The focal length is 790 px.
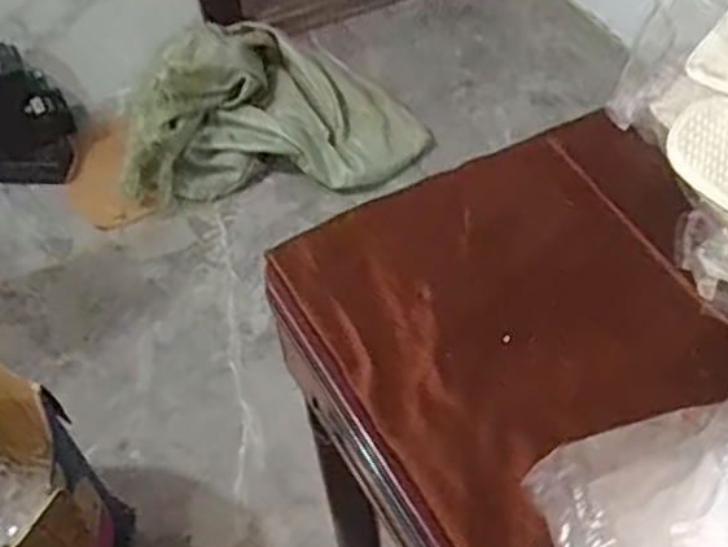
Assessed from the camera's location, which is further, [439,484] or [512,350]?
[512,350]

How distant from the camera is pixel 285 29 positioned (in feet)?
7.034

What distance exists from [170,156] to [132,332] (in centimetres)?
41.9

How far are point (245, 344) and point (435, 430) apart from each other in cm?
107.6

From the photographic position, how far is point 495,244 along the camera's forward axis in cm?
72.7

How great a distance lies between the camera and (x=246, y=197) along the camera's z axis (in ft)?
6.072

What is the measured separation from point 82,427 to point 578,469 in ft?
4.111

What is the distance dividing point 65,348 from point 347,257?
1139 mm

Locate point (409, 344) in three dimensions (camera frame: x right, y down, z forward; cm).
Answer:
(3.8, 5.9, 64.6)

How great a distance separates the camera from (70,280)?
1.780m

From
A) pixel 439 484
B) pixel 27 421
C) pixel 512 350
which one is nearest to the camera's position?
pixel 439 484

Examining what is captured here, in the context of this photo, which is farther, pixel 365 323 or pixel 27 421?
pixel 27 421

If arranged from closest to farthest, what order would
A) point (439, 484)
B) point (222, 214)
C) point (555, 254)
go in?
point (439, 484)
point (555, 254)
point (222, 214)

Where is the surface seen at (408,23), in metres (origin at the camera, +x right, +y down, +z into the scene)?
(0.128, -0.682, 2.328)

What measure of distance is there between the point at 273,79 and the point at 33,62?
54.2cm

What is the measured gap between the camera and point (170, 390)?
61.58 inches

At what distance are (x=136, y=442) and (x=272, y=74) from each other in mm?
952

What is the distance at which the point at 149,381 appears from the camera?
1581 millimetres

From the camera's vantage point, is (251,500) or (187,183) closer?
(251,500)

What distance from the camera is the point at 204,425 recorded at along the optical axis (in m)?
1.510

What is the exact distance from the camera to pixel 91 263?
5.913ft

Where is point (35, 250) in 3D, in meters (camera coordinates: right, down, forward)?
(-0.727, -0.043, 1.830)

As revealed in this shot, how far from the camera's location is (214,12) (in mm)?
2166
